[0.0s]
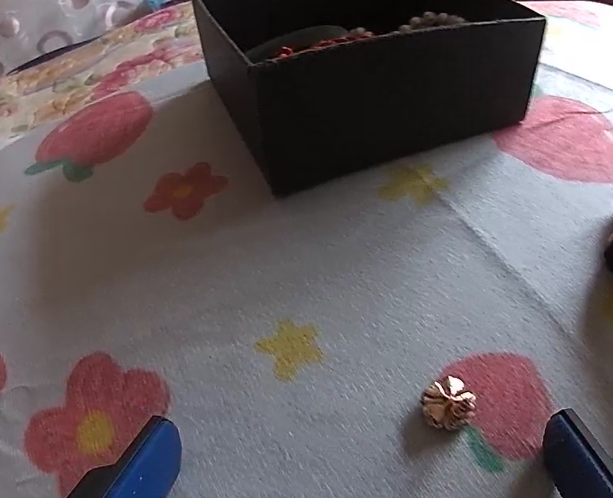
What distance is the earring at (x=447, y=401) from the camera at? 10.8 cm
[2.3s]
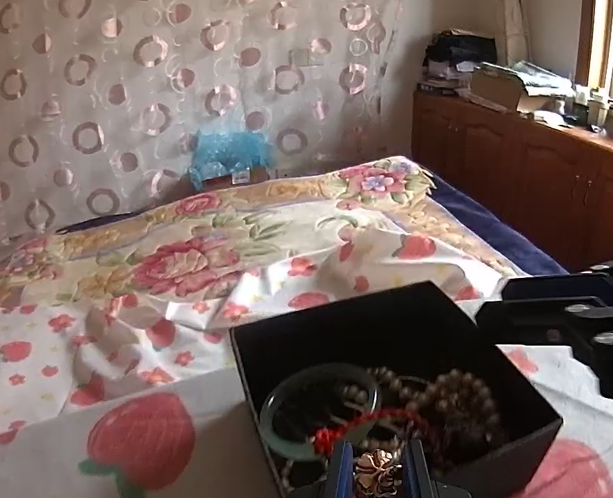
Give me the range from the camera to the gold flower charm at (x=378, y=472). 16.4 cm
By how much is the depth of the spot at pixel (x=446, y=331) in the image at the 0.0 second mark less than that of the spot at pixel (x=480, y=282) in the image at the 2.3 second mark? 53.5 cm
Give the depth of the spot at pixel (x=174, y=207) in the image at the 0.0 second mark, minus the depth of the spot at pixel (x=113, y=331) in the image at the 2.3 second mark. -56.7 cm
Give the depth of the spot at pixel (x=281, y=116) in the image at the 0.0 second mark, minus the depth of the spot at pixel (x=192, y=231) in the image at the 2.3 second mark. -101.1 cm
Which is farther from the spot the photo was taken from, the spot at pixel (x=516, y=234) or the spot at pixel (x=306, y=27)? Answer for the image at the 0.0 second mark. The spot at pixel (x=306, y=27)
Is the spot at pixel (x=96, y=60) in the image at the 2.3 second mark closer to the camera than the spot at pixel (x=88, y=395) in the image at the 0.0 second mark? Nope
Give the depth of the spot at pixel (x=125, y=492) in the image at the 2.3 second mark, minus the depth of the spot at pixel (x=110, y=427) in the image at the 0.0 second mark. 7.6 cm
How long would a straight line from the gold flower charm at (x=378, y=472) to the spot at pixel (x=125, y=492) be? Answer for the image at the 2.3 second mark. 14.5 cm
